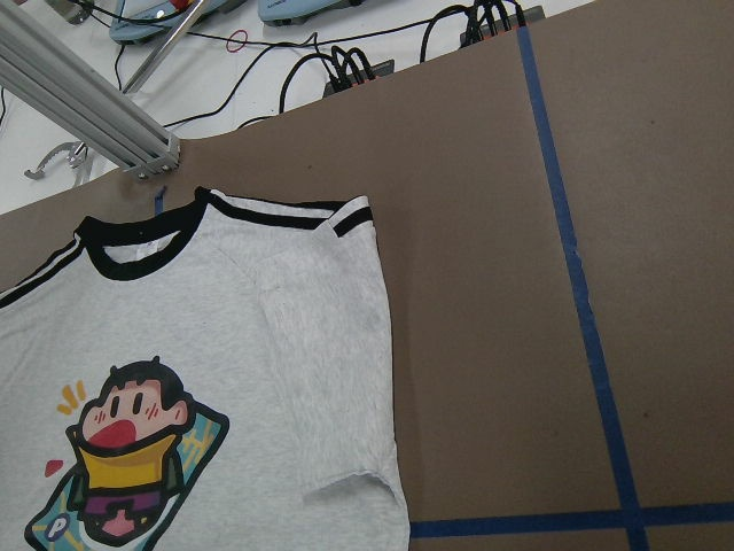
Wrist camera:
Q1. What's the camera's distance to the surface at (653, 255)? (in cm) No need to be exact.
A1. I'd estimate 36 centimeters.

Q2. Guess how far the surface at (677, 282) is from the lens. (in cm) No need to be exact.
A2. Maybe 35 centimeters.

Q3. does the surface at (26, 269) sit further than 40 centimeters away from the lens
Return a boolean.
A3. true

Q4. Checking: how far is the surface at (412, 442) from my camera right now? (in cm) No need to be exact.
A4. I'd estimate 38 centimeters.

